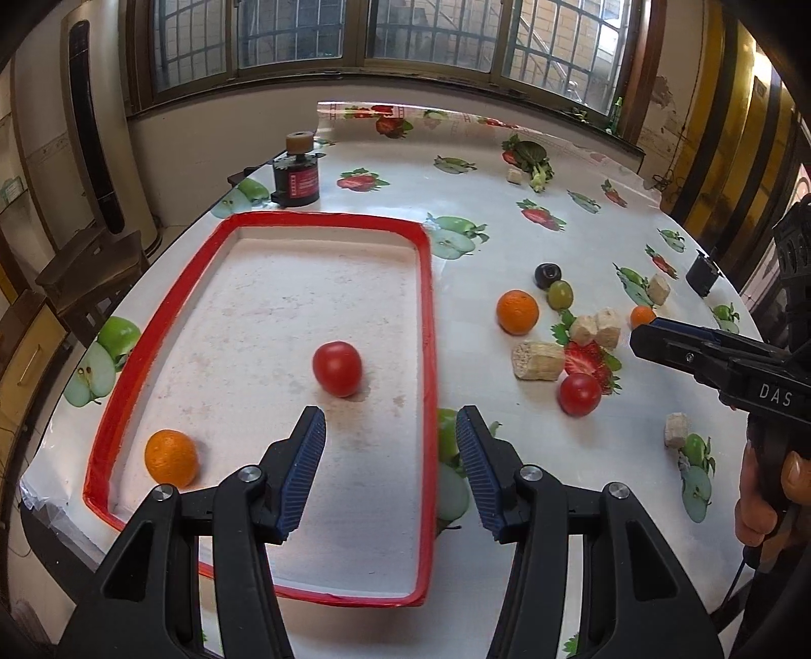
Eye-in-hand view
Would choosing the orange @ 171,458 be an error if the request was for whichever of the orange @ 171,458 and the green grape @ 559,295 is further left in the image?
No
To pass between the orange @ 171,458 and the cork lid without going around either, which side of the orange @ 171,458 should the fingers skim past, left or right?
Right
If the arm on the image's right takes whichever of the two is further right, which does it take, the green grape @ 559,295 or the cork lid?
The green grape
When handing tools across in bottom-to-top image order, which of the green grape @ 559,295 or the cork lid passes over last?
The cork lid
